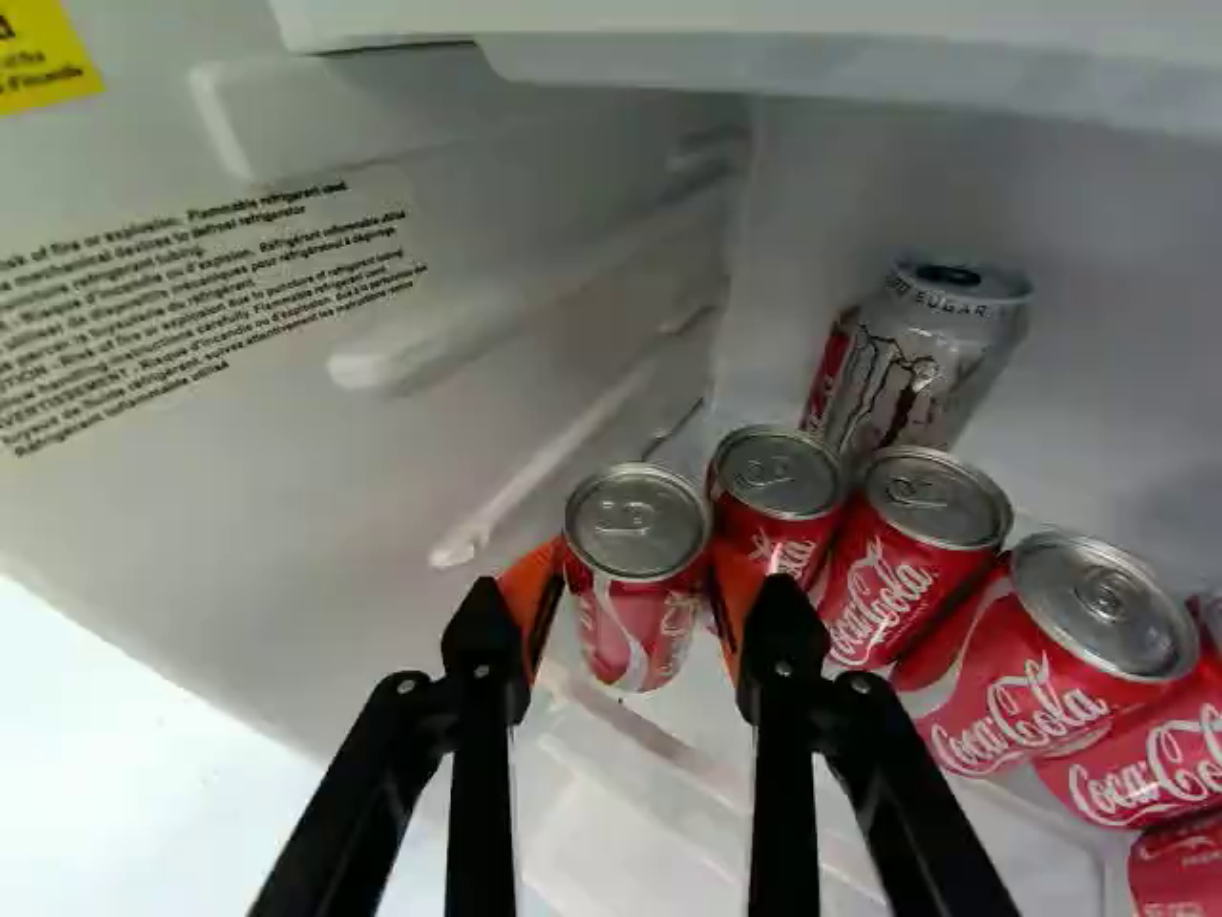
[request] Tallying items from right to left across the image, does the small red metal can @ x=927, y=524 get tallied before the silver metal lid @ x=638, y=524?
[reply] yes
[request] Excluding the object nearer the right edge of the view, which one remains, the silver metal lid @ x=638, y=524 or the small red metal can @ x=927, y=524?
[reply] the silver metal lid
